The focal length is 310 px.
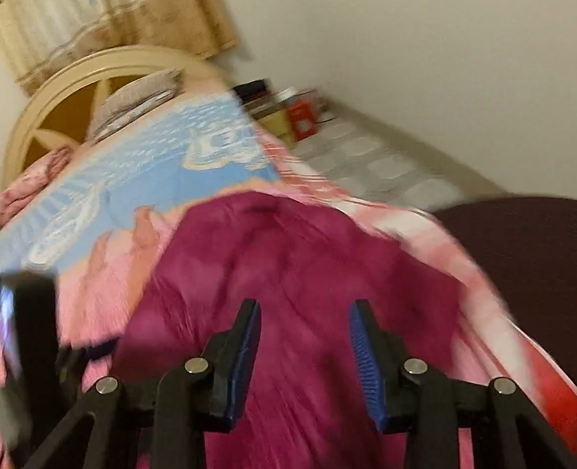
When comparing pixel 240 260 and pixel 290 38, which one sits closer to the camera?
pixel 240 260

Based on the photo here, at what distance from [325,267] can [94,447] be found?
0.533ft

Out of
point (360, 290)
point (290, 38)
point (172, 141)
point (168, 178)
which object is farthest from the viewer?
point (290, 38)

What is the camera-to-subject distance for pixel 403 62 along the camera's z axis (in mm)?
1105

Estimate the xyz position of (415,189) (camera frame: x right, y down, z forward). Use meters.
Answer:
(0.587, -0.209, 1.315)

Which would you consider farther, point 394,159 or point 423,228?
point 394,159

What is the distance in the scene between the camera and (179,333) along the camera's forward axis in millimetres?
197

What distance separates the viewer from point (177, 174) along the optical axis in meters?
0.603

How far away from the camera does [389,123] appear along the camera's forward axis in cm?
149.4

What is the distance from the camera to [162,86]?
56.87 inches

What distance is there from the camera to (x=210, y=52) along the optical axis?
1.616 m

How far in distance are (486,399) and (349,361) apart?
0.092 metres

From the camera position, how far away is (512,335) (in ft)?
0.494

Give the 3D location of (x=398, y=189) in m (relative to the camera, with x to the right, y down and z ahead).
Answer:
(0.515, -0.210, 1.355)

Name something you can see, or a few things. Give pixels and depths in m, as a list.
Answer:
- jacket (300, 283): 0.187 m
- blanket (110, 283): 0.369 m
- headboard (66, 94): 1.445 m

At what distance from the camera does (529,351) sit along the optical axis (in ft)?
0.456

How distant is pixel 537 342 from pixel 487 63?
0.953 metres

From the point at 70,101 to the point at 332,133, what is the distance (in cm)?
179.6
